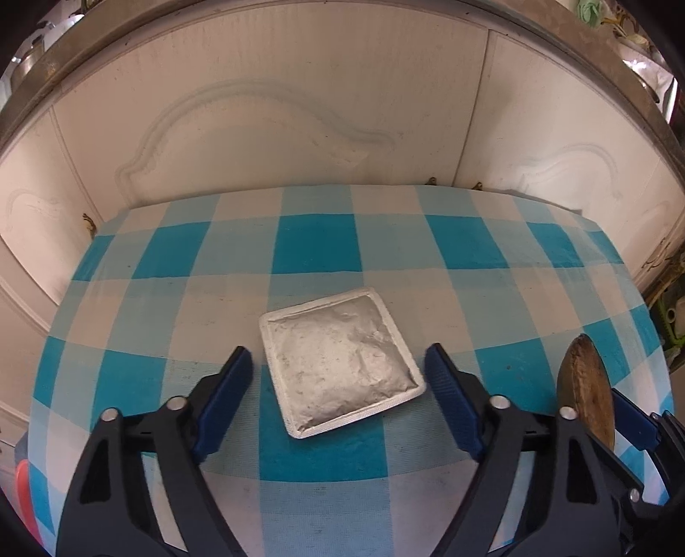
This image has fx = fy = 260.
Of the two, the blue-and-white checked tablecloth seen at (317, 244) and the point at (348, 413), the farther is the blue-and-white checked tablecloth seen at (317, 244).
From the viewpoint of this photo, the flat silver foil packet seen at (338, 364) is 11 cm away.
